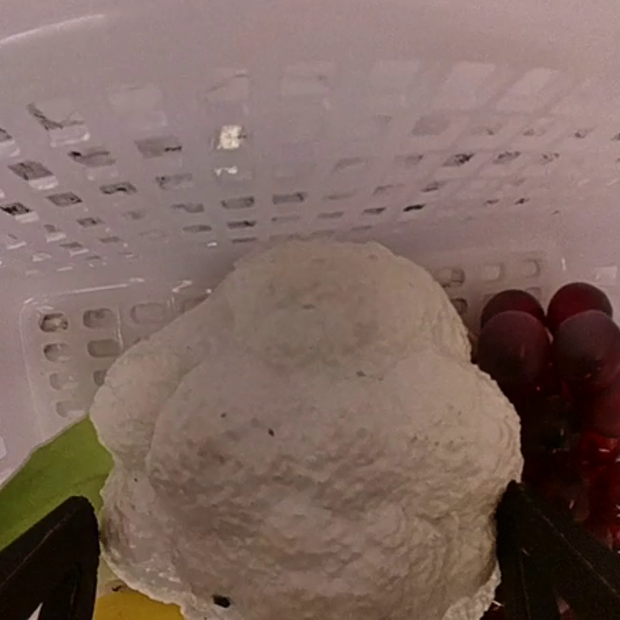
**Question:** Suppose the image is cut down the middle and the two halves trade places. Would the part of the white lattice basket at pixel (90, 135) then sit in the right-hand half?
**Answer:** yes

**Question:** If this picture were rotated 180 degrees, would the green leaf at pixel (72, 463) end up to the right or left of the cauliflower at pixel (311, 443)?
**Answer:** right

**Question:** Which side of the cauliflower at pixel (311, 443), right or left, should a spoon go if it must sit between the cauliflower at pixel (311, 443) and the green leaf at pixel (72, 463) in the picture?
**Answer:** left

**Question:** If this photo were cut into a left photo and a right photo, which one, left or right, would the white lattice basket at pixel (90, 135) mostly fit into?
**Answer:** left

